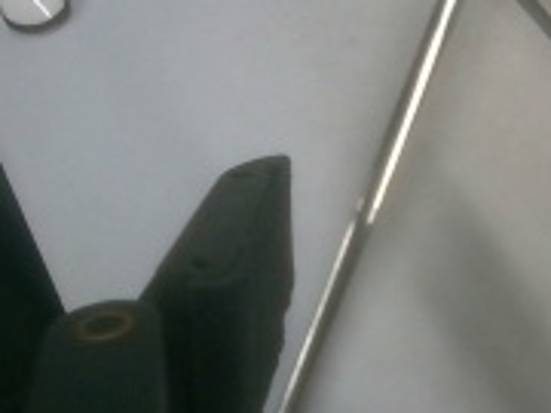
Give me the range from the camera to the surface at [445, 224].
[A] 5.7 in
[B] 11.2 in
A
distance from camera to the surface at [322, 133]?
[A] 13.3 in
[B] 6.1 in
B
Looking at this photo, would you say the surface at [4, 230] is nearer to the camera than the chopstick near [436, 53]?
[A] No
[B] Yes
A
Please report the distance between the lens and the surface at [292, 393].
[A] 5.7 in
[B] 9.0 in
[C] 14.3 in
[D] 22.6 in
A
